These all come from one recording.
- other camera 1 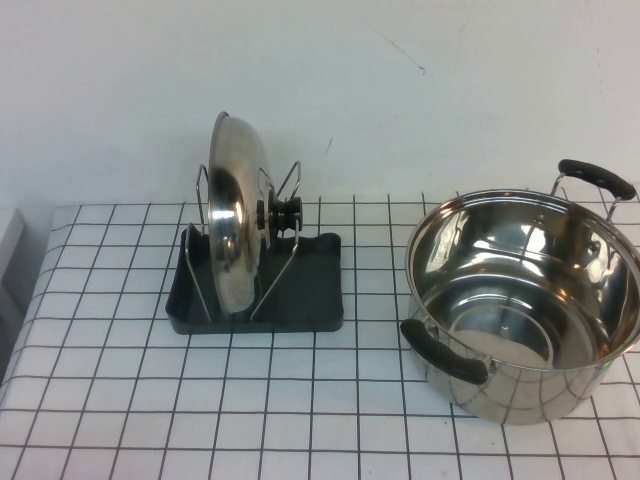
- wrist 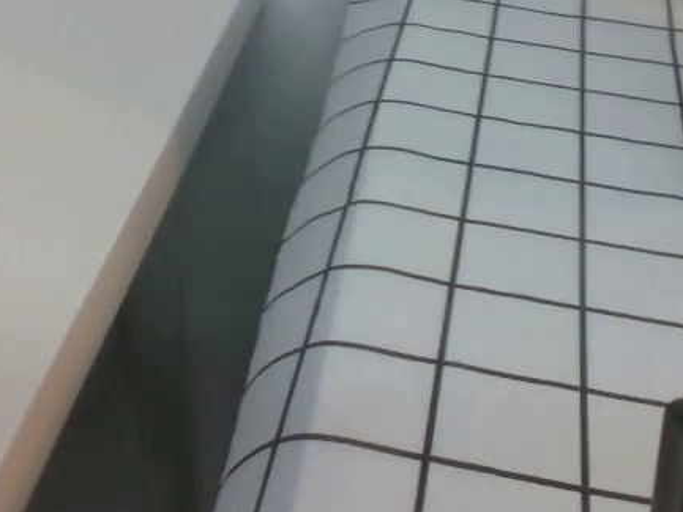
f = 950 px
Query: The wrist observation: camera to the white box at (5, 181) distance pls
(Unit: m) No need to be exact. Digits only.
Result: 0.39
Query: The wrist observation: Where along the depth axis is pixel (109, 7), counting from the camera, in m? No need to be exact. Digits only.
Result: 0.52
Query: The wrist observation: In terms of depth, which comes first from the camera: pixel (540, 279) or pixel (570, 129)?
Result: pixel (540, 279)
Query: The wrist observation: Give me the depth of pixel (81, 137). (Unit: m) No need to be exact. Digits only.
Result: 0.42
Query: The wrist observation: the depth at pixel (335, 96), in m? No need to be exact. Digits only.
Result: 0.48
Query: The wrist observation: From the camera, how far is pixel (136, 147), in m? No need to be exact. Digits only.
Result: 0.42
